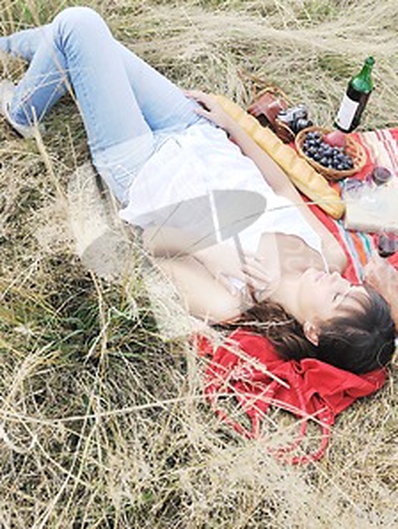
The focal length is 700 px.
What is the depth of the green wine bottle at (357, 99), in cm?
350.4
